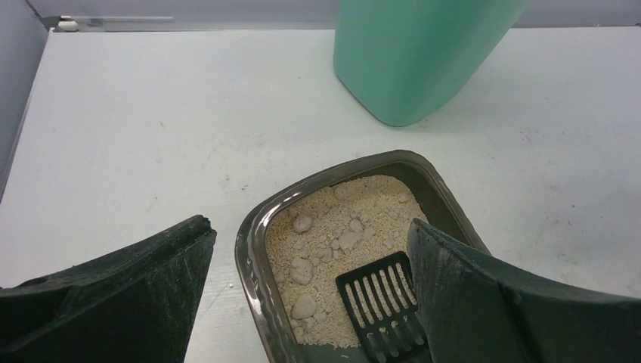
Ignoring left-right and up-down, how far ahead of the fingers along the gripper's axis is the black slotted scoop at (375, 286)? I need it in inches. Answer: 2.9 in
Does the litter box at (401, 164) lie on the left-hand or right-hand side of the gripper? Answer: Right
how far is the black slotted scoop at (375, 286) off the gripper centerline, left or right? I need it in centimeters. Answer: 7.3 cm right
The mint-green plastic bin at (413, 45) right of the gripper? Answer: Yes
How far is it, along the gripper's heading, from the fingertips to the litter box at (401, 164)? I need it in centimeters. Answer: 17.5 cm
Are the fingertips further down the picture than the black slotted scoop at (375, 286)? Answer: No
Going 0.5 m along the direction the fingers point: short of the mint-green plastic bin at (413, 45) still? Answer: No
